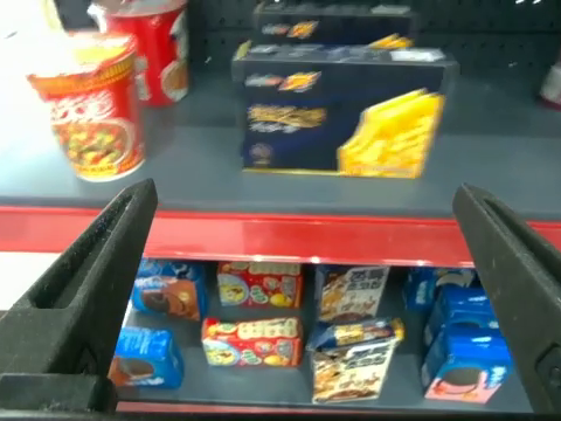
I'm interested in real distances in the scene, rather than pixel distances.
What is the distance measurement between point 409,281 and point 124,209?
618 mm

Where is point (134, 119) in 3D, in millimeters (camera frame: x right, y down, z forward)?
(-114, -71, 296)

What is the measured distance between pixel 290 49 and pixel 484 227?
20.8 cm

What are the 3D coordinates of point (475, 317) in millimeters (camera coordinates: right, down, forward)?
(271, 149, 529)

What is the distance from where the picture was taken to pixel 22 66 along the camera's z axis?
255mm

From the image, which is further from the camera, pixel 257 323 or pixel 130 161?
pixel 257 323

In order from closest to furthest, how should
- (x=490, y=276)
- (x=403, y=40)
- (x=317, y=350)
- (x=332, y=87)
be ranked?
(x=490, y=276), (x=332, y=87), (x=403, y=40), (x=317, y=350)

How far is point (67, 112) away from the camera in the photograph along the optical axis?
263mm

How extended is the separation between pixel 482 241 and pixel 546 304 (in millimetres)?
31

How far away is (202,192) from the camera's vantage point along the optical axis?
297 millimetres

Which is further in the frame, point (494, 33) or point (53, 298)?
point (494, 33)

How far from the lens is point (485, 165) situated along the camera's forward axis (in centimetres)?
33.6

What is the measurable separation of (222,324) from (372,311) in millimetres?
247

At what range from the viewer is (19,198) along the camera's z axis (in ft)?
0.963

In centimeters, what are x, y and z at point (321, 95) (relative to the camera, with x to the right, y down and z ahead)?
(3.0, -8.3, 27.5)

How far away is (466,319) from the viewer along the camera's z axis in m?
0.531

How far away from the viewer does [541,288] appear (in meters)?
0.084

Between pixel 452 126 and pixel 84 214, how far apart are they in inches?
13.76

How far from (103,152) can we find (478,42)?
17.34 inches

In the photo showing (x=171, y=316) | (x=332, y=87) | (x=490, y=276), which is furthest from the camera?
(x=171, y=316)

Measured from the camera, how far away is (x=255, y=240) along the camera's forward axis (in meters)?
0.286

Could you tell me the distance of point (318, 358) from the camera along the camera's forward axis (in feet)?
1.547

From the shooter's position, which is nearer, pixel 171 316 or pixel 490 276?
pixel 490 276
